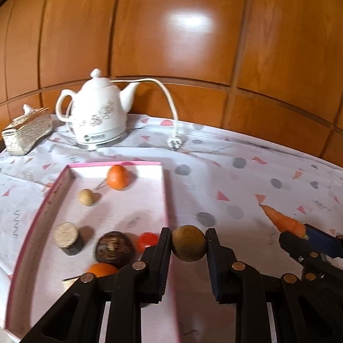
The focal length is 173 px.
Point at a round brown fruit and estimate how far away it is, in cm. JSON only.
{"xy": [189, 243], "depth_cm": 10.5}
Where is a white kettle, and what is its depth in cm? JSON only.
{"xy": [99, 113], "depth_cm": 32.7}
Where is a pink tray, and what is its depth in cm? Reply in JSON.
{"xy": [147, 197], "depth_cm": 26.4}
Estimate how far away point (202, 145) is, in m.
0.432
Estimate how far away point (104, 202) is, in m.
0.243
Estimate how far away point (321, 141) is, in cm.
44.8
